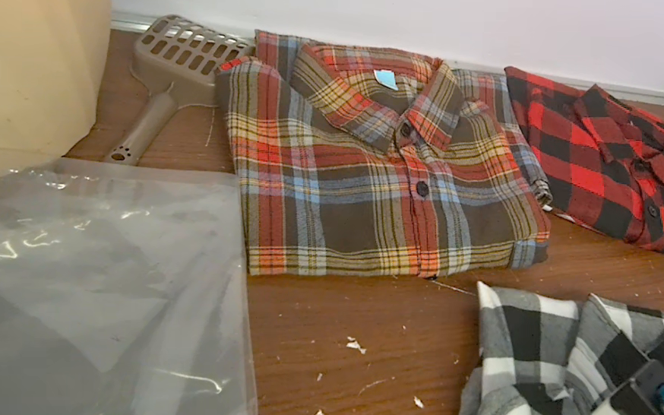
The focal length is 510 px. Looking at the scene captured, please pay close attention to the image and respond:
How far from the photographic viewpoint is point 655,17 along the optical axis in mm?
580

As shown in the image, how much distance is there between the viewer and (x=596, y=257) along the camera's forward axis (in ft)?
1.565

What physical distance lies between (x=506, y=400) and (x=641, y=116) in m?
0.412

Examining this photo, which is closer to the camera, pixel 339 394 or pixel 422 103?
pixel 339 394

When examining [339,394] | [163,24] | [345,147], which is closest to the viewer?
[339,394]

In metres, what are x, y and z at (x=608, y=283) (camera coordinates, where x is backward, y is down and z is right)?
(-0.464, 0.071, 0.273)

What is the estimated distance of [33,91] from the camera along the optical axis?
1.133 ft

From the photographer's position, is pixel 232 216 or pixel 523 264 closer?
pixel 232 216

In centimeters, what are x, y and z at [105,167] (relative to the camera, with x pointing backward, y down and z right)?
(-38.8, -2.7, -14.8)

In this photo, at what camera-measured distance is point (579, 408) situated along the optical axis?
370mm

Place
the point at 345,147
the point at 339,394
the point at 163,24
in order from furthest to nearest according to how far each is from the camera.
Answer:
1. the point at 163,24
2. the point at 345,147
3. the point at 339,394

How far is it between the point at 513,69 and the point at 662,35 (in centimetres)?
24.2

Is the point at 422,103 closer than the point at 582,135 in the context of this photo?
Yes

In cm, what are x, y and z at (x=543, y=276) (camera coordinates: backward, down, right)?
(-44.7, 6.1, 19.7)

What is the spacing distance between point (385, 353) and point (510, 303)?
11.3cm

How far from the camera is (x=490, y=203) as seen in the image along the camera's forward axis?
43.3 cm

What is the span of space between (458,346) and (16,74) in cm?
33.2

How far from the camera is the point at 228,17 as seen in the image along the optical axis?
1.723ft

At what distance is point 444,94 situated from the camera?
19.07 inches

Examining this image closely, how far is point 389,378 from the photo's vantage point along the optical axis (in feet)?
1.224

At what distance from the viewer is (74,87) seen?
0.370 metres

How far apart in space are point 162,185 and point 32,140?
85 mm

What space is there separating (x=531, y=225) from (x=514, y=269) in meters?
0.044
